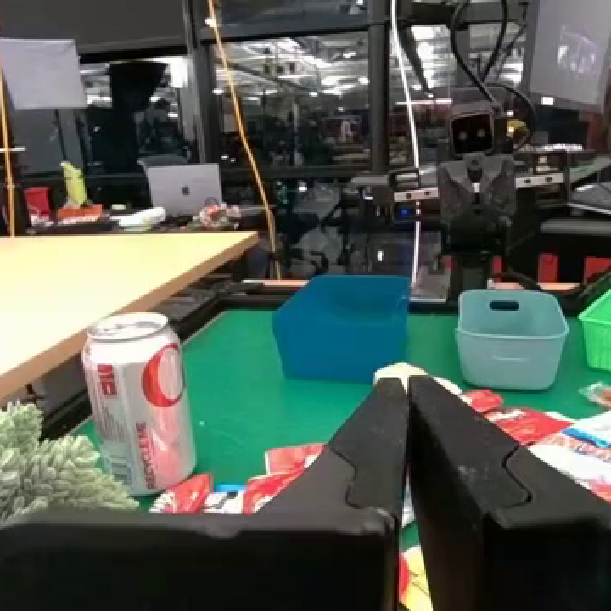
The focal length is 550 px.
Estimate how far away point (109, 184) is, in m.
3.271
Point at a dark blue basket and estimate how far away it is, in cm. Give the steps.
Location: (350, 325)
Edges: (273, 325), (406, 330)
Size in the image = √((406 - 273)² + (330 - 325)²) = 133 px
Real size ≈ 13.6 cm
Distance from the camera = focal length · real size / size in the image = 550 · 13.6 / 133 = 56.2 cm
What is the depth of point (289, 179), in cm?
337.9
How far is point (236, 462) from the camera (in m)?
0.433
